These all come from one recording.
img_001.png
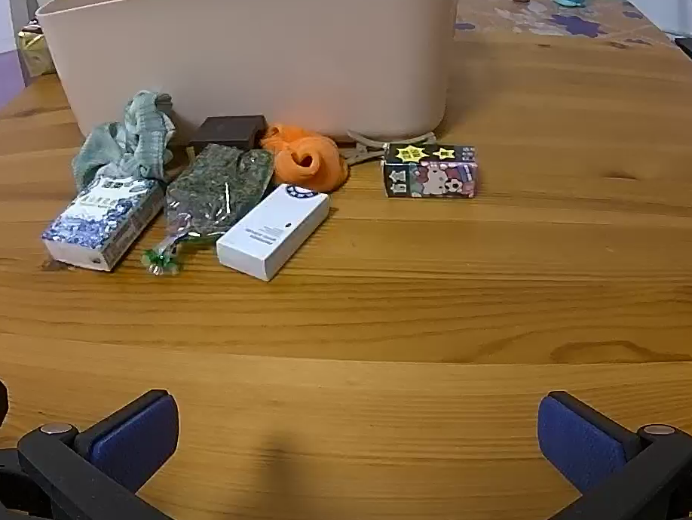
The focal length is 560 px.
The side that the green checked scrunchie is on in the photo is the left.
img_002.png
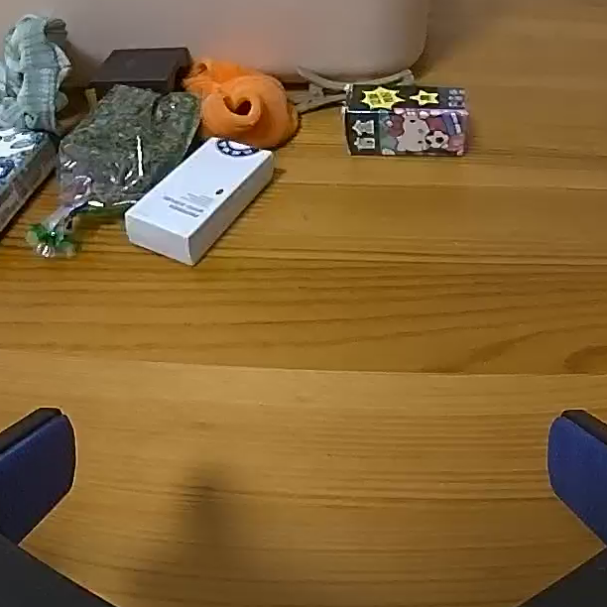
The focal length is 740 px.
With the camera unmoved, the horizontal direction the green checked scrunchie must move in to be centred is right.
